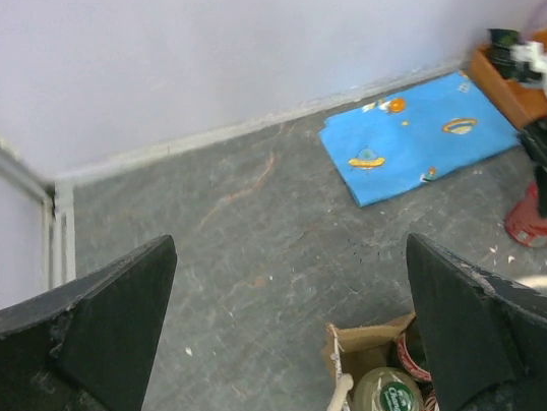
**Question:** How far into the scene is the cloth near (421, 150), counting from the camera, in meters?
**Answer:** 0.616 m

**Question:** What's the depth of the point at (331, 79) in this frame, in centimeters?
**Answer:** 65.9 cm

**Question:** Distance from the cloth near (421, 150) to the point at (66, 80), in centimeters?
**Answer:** 53.2 cm

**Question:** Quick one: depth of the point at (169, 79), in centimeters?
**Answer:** 59.0 cm

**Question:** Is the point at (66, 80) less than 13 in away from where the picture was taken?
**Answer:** Nope

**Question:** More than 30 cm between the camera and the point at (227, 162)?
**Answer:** Yep

